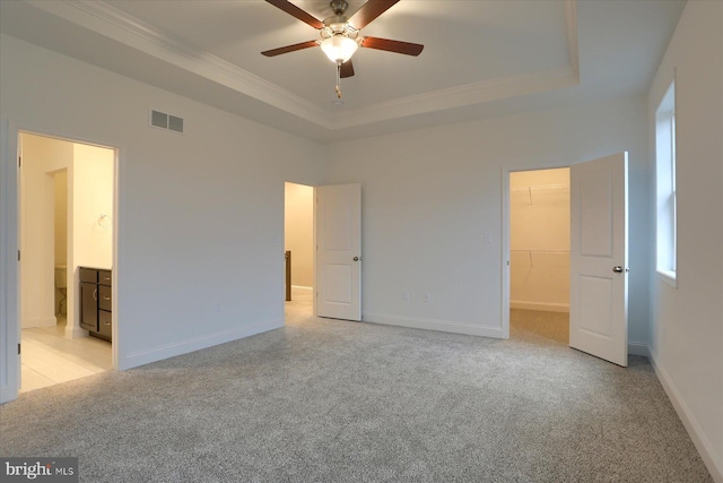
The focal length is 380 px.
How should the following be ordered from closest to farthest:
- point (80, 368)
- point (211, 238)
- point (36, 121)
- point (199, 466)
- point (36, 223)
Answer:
1. point (199, 466)
2. point (36, 121)
3. point (80, 368)
4. point (211, 238)
5. point (36, 223)

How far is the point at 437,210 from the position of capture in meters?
4.96

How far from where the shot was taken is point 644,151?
387 cm

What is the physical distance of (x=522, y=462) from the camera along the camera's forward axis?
2.01m

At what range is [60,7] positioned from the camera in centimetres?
254

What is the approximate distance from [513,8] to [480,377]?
287 centimetres

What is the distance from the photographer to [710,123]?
6.55 feet

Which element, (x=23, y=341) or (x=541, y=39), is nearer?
(x=541, y=39)

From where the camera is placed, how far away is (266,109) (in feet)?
14.1

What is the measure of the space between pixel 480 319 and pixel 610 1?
11.1 feet

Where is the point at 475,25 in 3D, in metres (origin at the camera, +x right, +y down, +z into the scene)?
(0.88, -1.68, 2.95)

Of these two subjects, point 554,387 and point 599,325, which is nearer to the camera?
point 554,387

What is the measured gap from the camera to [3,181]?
2744 mm

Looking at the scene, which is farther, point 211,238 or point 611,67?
point 211,238

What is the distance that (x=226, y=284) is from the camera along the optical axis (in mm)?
4406

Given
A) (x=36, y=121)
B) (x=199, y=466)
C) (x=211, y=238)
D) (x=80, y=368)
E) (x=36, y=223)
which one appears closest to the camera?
(x=199, y=466)

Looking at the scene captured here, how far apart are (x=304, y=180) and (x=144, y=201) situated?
2.36m

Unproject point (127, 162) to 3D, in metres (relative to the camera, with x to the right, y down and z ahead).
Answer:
(-2.13, -0.72, 3.46)

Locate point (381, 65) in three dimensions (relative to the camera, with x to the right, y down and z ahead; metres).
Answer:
(0.19, -1.68, 3.62)

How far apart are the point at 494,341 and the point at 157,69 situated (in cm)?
439

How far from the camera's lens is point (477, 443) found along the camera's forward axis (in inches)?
86.1

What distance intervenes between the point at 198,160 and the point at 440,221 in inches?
117

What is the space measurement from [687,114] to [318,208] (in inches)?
172
